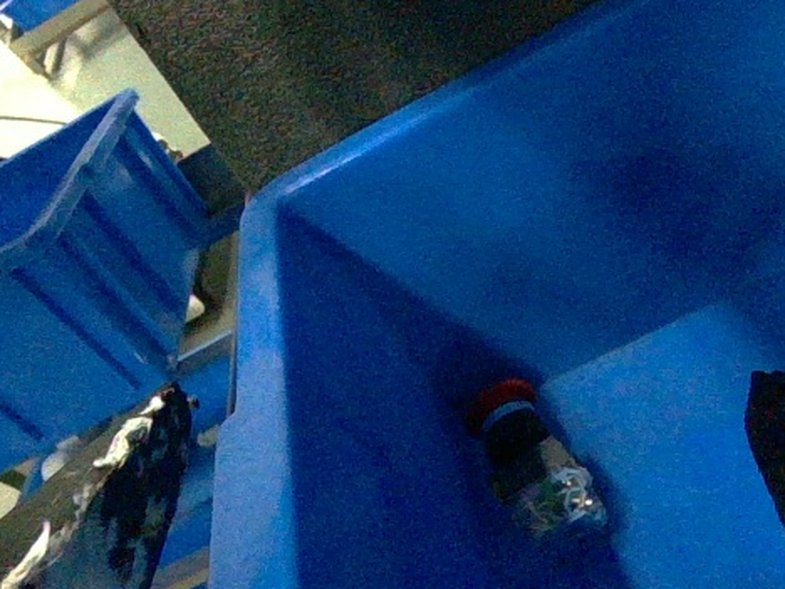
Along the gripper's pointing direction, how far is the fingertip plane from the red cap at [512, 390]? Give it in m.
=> Roughly 0.174 m
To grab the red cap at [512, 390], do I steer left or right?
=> Right
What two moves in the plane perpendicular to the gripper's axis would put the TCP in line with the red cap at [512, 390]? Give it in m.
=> Right by 0.039 m, then down by 0.156 m
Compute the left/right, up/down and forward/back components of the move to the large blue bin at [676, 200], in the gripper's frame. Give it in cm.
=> Right by 11.0 cm, then down by 6.6 cm, then forward by 19.9 cm
